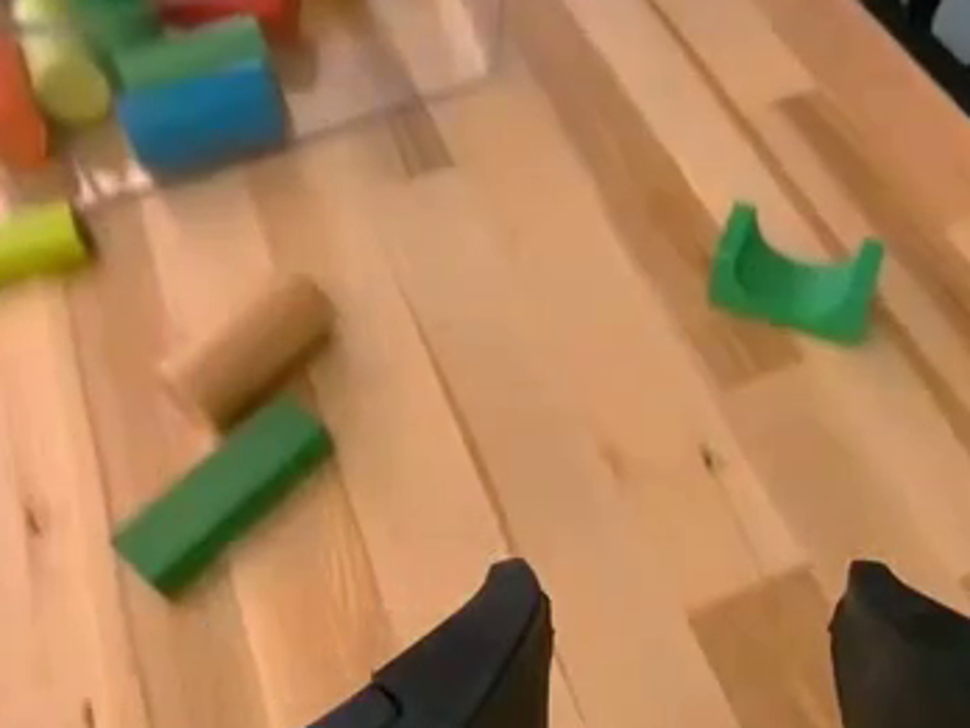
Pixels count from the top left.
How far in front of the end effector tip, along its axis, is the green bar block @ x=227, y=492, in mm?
177

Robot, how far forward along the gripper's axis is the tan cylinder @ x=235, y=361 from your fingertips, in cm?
20.7

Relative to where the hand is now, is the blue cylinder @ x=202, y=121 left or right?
left

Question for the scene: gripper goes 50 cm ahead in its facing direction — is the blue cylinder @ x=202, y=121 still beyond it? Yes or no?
no

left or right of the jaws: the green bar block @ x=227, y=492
left

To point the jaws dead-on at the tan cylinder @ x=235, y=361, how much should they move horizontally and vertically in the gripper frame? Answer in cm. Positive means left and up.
+13.9, -2.1

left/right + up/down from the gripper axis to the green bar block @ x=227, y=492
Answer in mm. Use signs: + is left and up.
+135, -57

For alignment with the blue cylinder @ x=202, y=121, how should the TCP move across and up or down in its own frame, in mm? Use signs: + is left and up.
+178, +58

